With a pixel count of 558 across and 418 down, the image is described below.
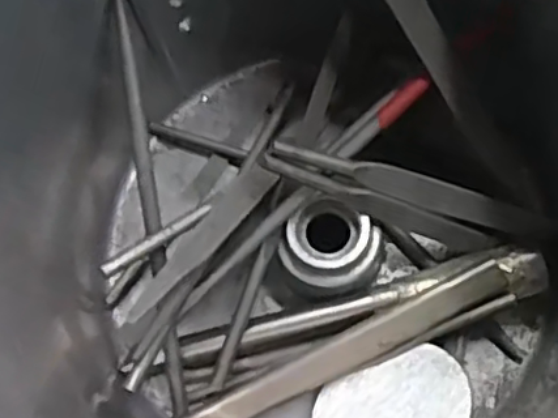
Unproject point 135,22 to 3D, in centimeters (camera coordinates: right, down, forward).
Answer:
(-4.3, -5.6, 23.3)

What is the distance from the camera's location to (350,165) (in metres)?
0.220

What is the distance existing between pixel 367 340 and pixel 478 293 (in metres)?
0.037

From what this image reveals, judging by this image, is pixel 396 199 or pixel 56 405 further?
pixel 396 199

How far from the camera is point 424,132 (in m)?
0.270

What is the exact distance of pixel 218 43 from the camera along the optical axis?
0.262m

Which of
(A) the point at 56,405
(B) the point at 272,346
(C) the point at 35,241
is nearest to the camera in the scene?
(A) the point at 56,405

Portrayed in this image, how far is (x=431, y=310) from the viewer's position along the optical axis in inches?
8.97

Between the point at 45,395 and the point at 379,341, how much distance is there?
102 mm

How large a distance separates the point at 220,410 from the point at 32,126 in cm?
10.1

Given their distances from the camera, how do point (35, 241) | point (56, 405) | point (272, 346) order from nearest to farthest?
point (56, 405)
point (35, 241)
point (272, 346)

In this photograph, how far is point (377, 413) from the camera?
8.68 inches

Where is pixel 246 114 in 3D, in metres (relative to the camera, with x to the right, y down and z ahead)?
(-0.011, -0.034, 0.278)

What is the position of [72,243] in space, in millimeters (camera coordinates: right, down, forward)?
(-64, 11, 241)

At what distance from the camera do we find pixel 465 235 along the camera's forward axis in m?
0.238

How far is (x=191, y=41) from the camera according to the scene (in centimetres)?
25.4

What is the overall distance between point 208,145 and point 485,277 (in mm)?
110

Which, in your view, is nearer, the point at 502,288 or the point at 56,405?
the point at 56,405

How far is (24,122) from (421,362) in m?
0.133

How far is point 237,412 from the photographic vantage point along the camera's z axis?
235 millimetres

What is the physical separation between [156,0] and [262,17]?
0.042 metres

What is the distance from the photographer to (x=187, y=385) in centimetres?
24.5
